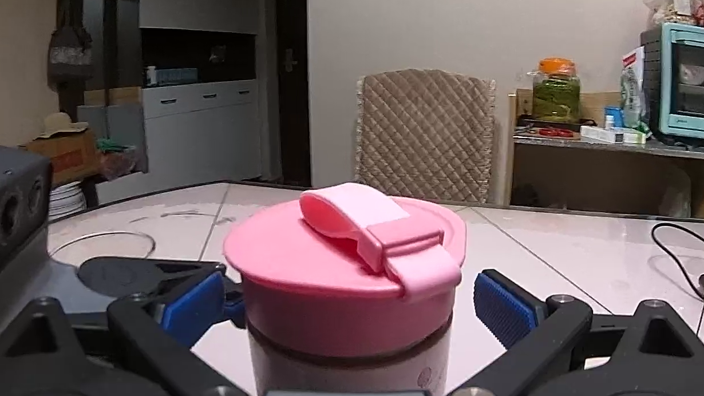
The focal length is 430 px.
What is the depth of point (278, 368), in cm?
13.9
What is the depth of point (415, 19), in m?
1.38
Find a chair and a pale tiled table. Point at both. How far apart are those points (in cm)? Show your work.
Chair: pixel (424, 138), depth ≈ 129.6 cm
Pale tiled table: pixel (547, 241), depth ≈ 49.8 cm
Difference across the image ≈ 19.9 cm
Depth difference = 129.6 - 49.8 = 79.8 cm
Total distance = √(difference across the image² + depth difference²) = √(19.9² + 79.8²) = 82.2 cm
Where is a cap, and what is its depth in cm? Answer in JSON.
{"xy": [347, 286], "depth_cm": 12.2}
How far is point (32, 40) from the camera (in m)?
1.82
